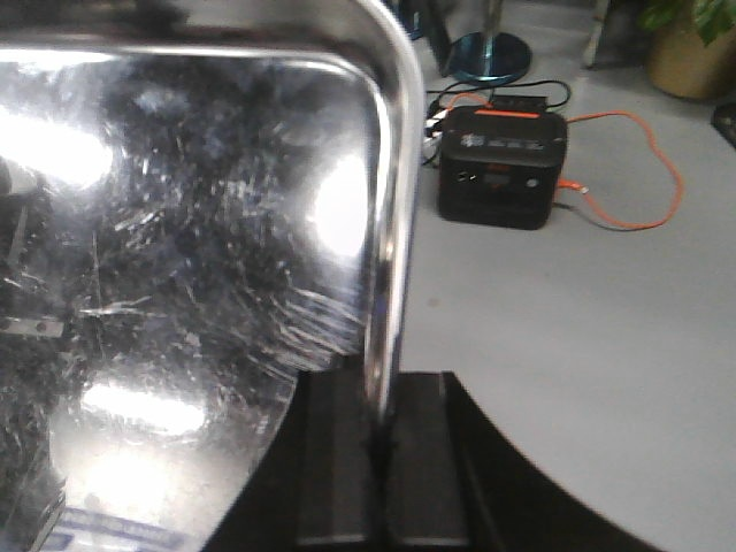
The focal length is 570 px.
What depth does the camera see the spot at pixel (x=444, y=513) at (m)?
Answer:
0.088 metres.
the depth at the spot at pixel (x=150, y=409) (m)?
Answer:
0.156 metres.
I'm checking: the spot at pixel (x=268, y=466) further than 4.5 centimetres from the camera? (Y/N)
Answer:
Y.
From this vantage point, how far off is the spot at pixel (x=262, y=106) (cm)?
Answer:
16.7 centimetres.
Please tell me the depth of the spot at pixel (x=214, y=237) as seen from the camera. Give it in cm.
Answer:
15.8 centimetres.
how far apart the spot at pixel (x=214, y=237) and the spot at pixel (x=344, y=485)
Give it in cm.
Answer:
8.7 centimetres.
